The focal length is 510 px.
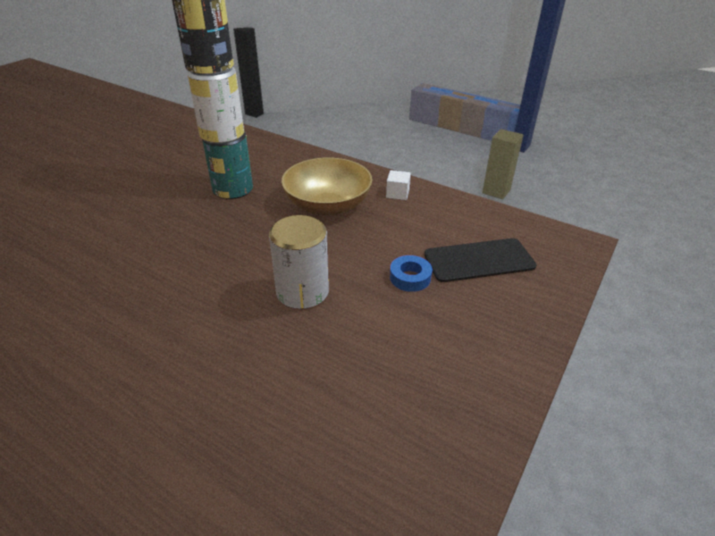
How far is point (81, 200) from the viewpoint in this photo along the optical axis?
91.1 centimetres

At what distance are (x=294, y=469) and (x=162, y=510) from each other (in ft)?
0.42

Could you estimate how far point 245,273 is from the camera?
759 mm

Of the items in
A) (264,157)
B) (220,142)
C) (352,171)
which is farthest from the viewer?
(264,157)

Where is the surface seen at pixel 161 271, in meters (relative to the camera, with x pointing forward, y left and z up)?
(0.762, 0.293, -0.005)

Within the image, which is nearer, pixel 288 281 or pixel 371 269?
pixel 288 281

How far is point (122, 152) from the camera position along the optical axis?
3.464 feet

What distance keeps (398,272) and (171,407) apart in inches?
13.68

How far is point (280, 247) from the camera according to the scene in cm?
63.7

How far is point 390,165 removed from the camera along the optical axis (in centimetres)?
288.1

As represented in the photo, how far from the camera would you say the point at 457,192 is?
94.4 centimetres

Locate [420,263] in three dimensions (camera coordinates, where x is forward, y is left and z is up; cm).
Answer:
(75.0, -9.3, 0.6)

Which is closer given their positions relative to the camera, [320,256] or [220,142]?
[320,256]

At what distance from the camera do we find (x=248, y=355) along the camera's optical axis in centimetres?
63.6

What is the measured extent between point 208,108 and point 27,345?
1.392ft

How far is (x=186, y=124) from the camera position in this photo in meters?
1.16

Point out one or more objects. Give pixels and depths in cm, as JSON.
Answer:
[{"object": "block", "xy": [398, 185], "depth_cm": 90.5}, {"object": "can", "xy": [299, 261], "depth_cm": 64.4}]

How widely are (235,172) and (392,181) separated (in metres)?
0.28
